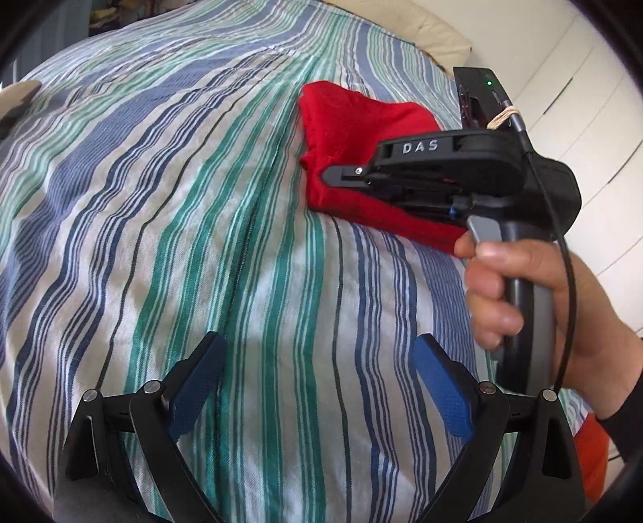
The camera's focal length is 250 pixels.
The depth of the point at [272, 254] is 14.3 centimetres.
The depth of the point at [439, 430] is 11.9 centimetres.
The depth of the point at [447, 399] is 7.1 centimetres.
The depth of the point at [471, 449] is 4.1 centimetres.
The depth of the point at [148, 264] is 11.3 centimetres.
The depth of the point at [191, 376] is 7.3 centimetres.
